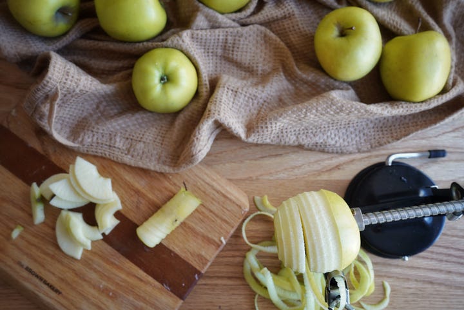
**Question:** Before I do anything, I need to know how wide the chopped apple pile is. Tell me briefly.
**Answer:** The chopped apple pile: about 9.0 cm.

**Question:** Does the apple on cloth @ column 415, row 66 have a width larger than 5 cm? True or false?
**Answer:** True

**Question:** Give the 3D distance separating the green apple @ column 348, row 43 and the apple slice @ column 67, row 238. Tell me briefly.
**Answer:** About 35.4 cm apart.

**Question:** need width of the peeled apple @ column 316, row 232
Tell me briefly.
**Answer:** Maybe 8.1 cm.

**Question:** Find the true width of the green apple @ column 348, row 43. Tell me briefly.
**Answer:** Probably around 7.2 cm.

